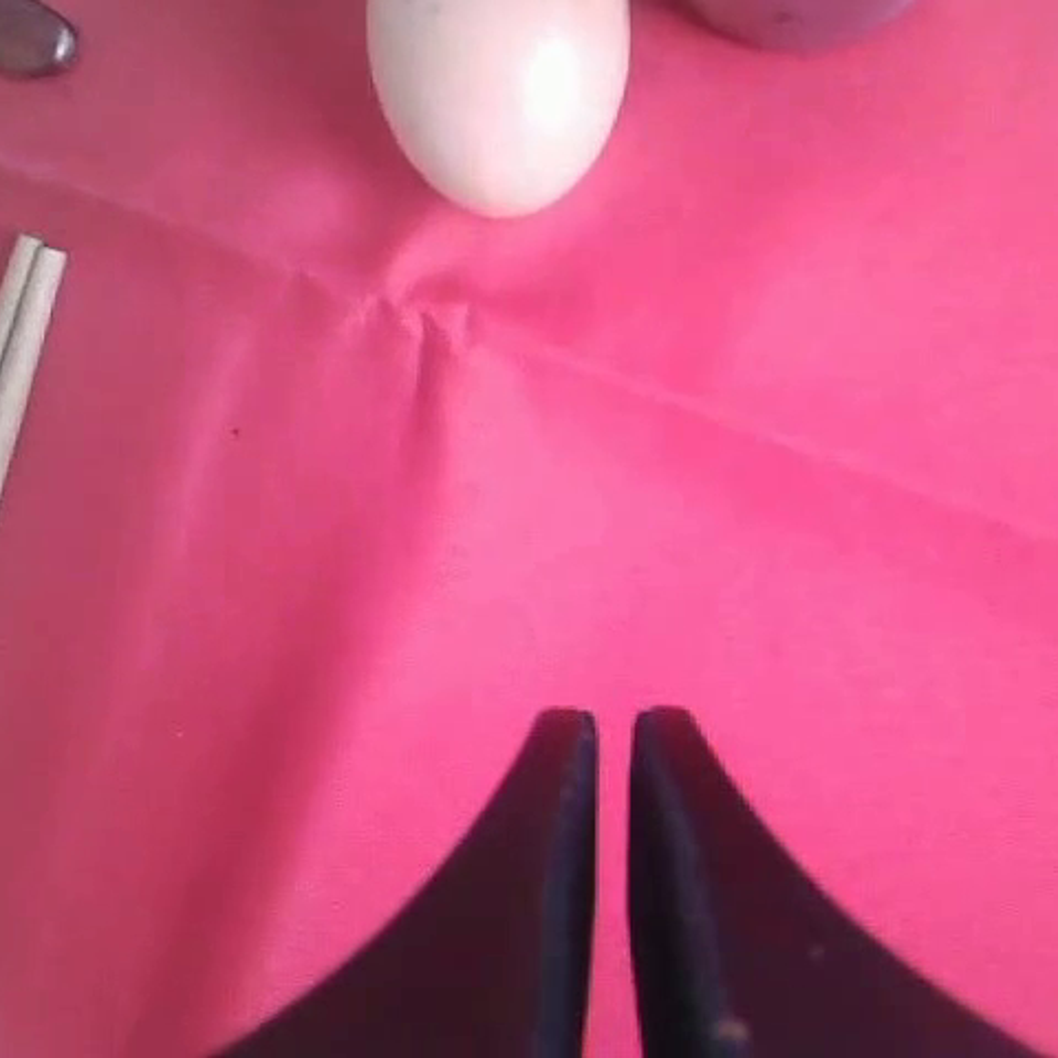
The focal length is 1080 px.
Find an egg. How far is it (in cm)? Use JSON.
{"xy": [497, 89], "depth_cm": 16.5}
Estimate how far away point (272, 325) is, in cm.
20.4
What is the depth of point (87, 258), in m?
0.208
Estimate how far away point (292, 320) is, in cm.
20.3
